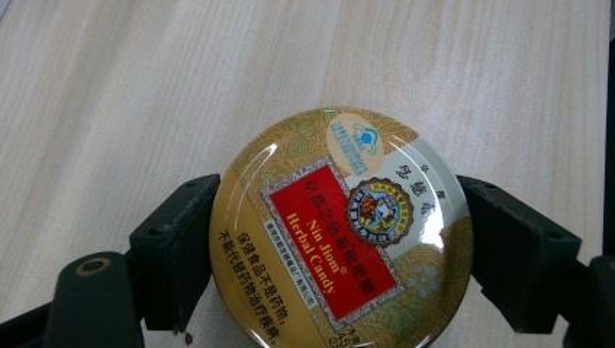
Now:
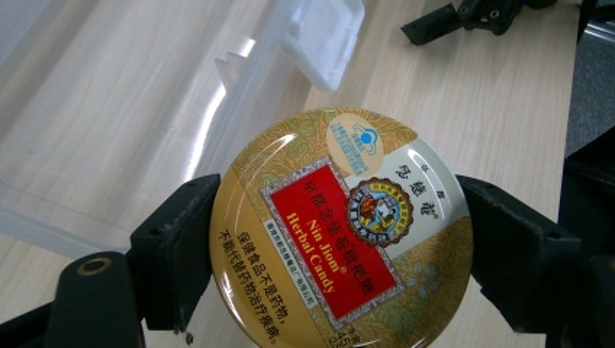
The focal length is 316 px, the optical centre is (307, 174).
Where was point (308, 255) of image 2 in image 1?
moved
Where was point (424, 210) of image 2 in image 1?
moved
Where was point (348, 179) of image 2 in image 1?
moved
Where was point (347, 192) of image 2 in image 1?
moved
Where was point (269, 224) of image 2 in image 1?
moved
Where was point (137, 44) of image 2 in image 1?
out of view
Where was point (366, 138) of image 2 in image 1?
moved
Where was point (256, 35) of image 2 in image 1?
out of view
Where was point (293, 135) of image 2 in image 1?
moved
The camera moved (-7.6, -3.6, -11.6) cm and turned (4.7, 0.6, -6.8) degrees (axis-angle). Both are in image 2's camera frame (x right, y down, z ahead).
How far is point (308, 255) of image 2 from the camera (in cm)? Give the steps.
Same point in image 1: it moved, so can't triangulate
Depth by eye ≈ 7.8 cm
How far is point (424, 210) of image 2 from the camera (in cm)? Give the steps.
Same point in image 1: it moved, so can't triangulate
Depth by eye ≈ 8.0 cm
